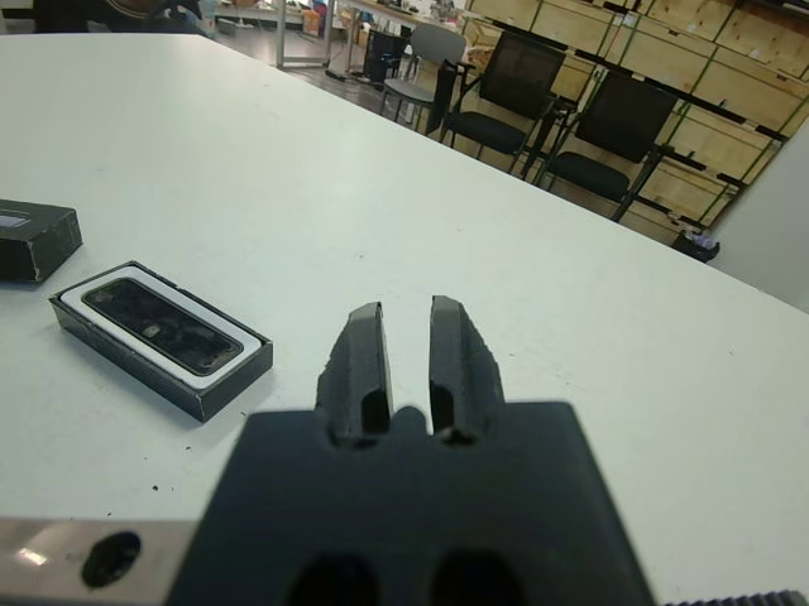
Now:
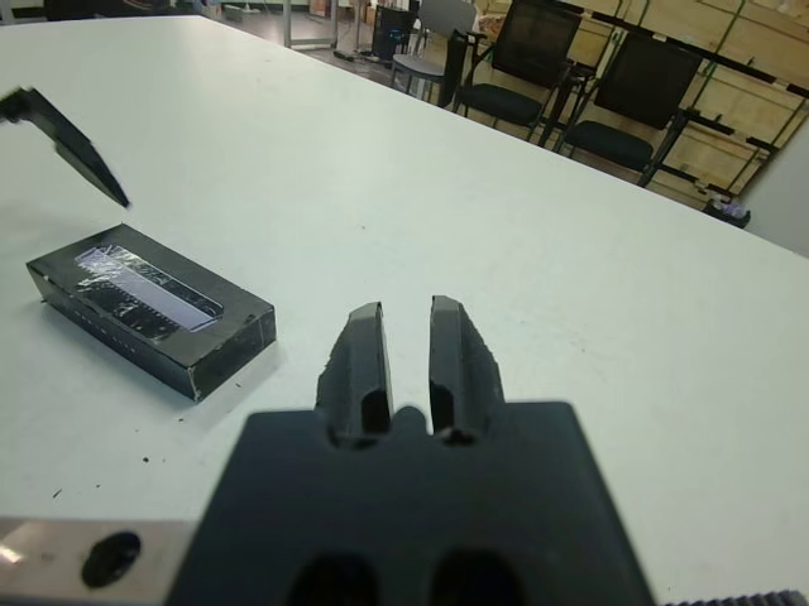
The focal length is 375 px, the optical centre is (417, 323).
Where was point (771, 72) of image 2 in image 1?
[742, 113]
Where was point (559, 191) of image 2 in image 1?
[541, 224]
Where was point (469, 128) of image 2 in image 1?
[455, 158]
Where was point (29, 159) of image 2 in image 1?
[28, 174]
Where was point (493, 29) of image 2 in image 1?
[482, 60]
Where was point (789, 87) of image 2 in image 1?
[758, 128]
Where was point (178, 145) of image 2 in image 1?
[178, 167]
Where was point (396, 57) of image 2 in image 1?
[387, 81]
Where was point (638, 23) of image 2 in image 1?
[619, 62]
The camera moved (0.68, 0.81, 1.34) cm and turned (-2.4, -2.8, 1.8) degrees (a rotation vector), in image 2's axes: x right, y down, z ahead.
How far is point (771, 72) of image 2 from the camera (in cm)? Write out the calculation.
Match in image 1: (742, 113)
Lens distortion: too large to triangulate
Depth: about 183.8 cm
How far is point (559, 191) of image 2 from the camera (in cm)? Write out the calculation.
Match in image 1: (541, 224)
Lens distortion: small
With the camera's turn undone = (541, 224) rotated by (2.4, 2.8, -1.8) degrees = (560, 201)
Parallax in y = 201 - 191 = 10 px
Pixels from centre = 201 - 323 = -122 px
Depth = (focal length * move down - pixels from centre * move ahead) / parallax = (375 * 0.81 - (-122) * 1.34) / 10 = (303.75 - (-163.48)) / 10 = 467.23 / 10 = 46.7 cm
